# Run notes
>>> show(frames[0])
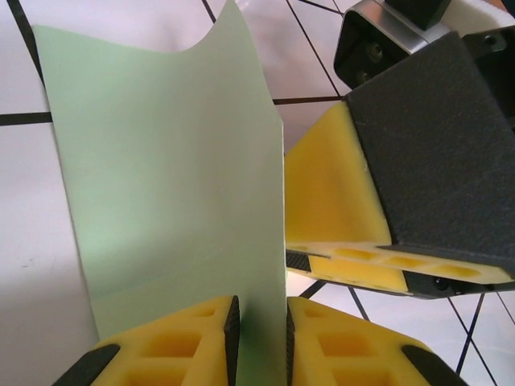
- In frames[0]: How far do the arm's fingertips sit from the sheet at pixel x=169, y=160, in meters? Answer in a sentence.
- That's about 0.069 m.
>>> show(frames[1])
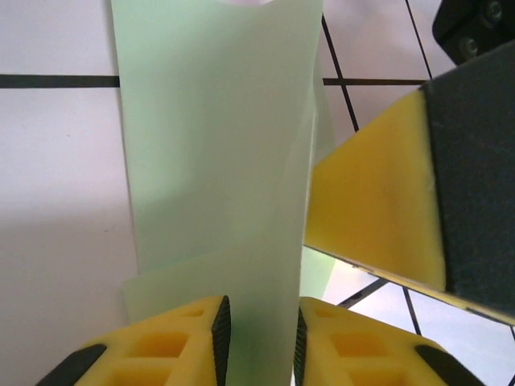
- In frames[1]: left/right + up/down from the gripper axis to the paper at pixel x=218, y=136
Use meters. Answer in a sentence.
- Adjust 0.015 m to the left and 0.040 m up.
